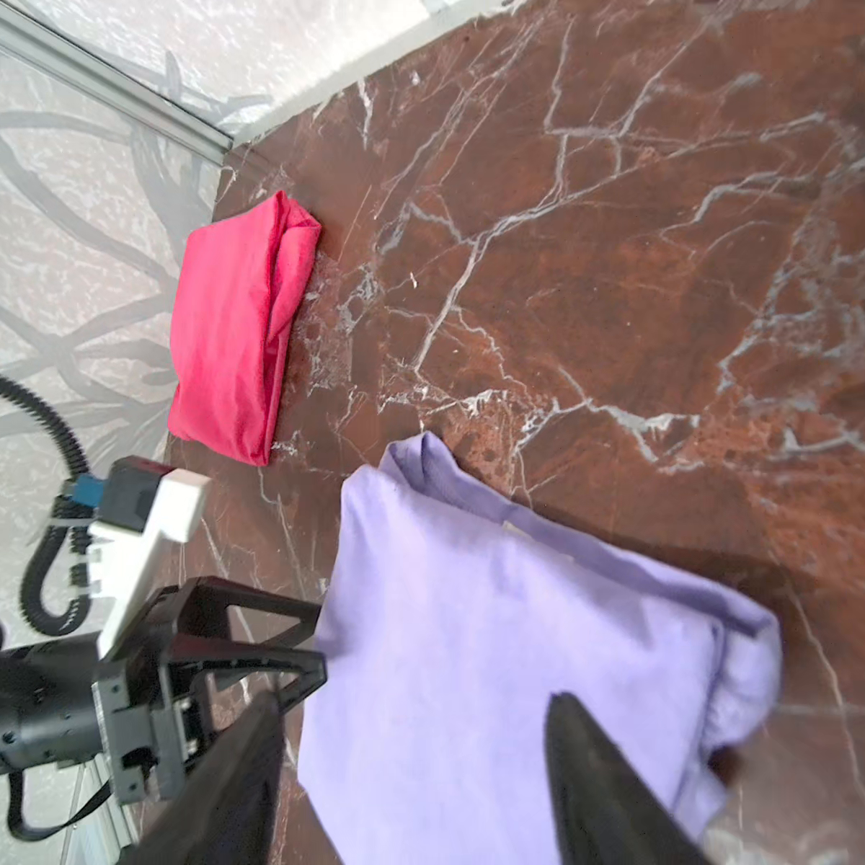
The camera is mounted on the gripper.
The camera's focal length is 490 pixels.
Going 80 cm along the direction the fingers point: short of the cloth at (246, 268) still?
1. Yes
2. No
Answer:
2
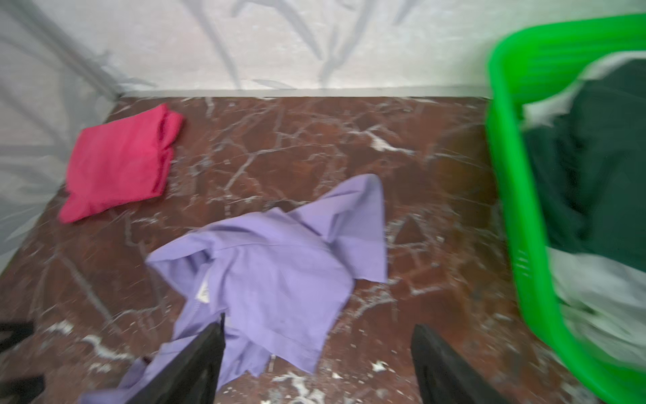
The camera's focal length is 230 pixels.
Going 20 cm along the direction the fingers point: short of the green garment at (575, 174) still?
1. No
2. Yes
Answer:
1
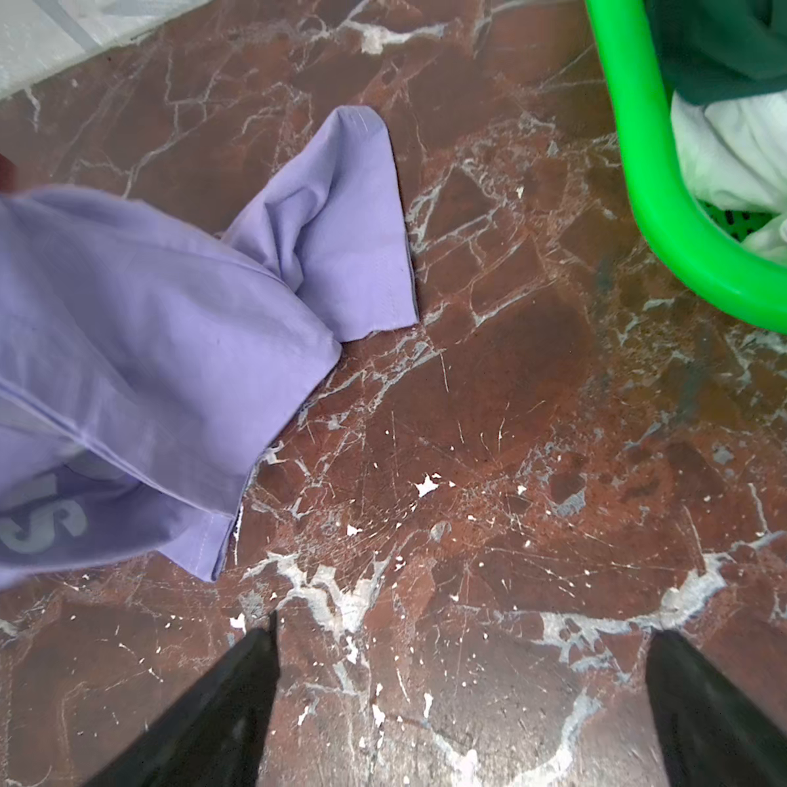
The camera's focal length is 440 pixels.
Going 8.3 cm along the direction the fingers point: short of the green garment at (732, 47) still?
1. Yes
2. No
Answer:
1
